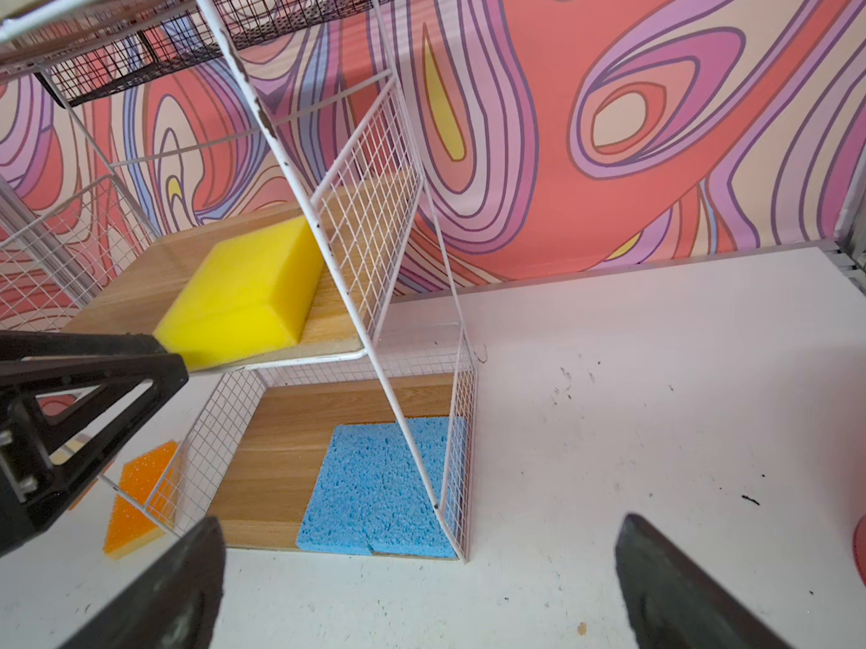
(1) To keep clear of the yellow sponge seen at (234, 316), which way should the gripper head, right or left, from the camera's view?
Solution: right
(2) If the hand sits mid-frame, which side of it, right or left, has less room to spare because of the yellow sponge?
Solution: left
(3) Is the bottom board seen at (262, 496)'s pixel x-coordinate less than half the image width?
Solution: yes
